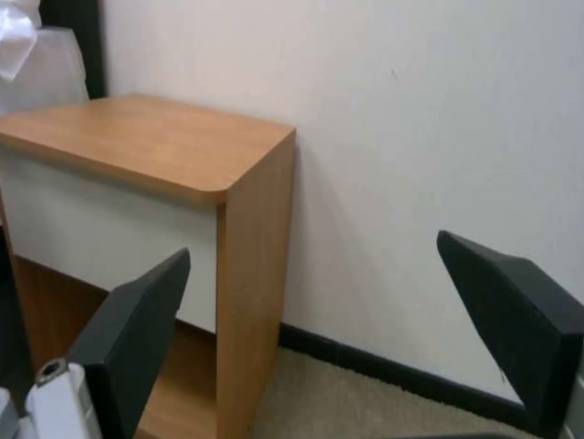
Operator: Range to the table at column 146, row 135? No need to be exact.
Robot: approx. 0.47 metres
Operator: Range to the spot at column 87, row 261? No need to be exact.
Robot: approx. 0.44 metres
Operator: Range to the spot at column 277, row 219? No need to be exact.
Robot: approx. 0.59 metres
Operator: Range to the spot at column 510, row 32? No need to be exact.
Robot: approx. 0.50 metres
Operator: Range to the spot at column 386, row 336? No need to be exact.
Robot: approx. 0.72 metres
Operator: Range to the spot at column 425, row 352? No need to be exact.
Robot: approx. 0.71 metres
